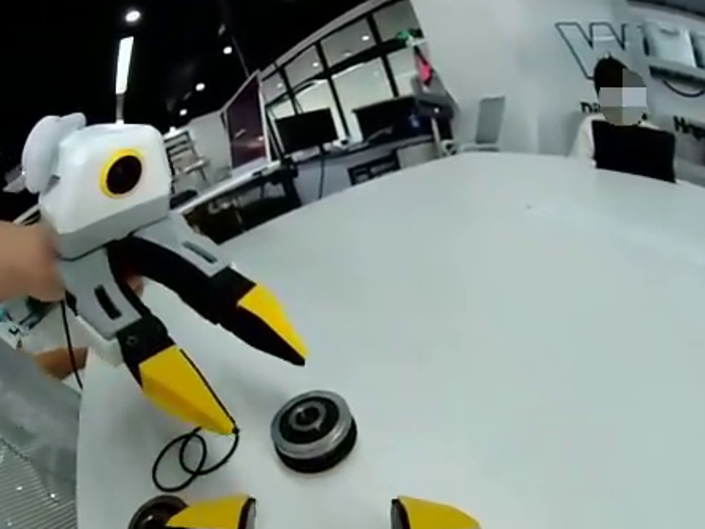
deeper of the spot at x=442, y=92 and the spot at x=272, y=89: spot at x=272, y=89
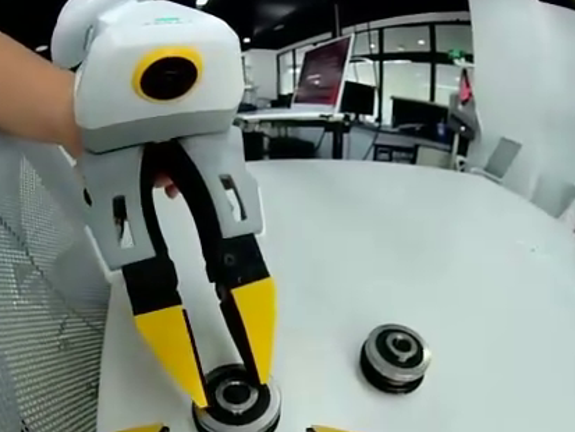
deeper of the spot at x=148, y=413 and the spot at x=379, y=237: spot at x=379, y=237
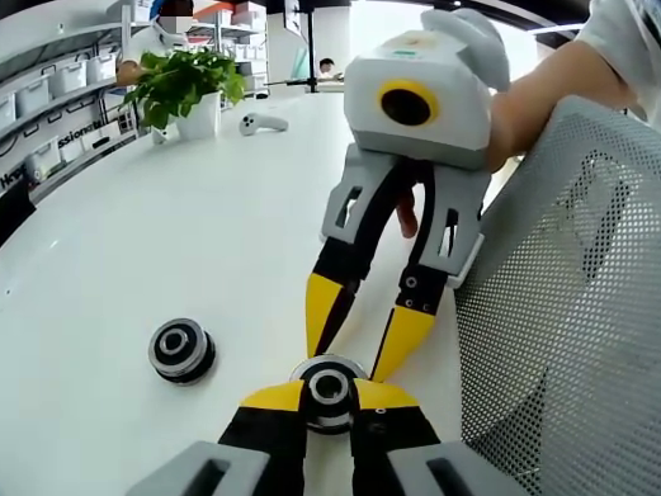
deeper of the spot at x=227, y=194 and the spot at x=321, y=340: spot at x=227, y=194
